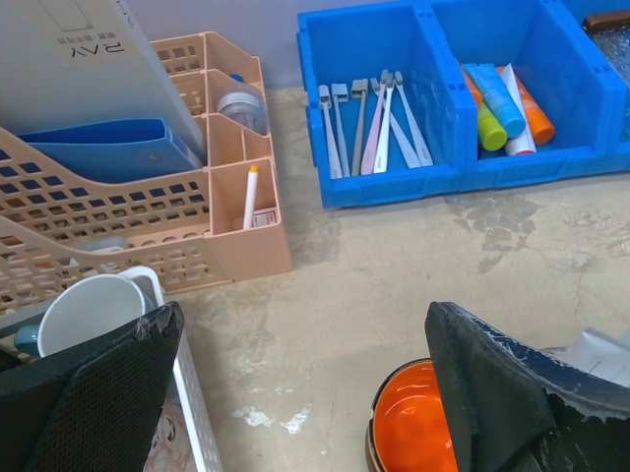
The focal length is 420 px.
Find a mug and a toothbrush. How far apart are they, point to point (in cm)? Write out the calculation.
Mug: at (103, 300), depth ≈ 34.5 cm
Toothbrush: at (422, 151), depth ≈ 51.6 cm
Gap across the image ≈ 33.6 cm
Depth gap = 51.6 - 34.5 = 17.1 cm
Straight-line distance = √(gap across the image² + depth gap²) = √(33.6² + 17.1²) = 37.7 cm
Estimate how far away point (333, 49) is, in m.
0.544
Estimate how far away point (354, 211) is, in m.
0.489
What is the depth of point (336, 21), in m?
0.515
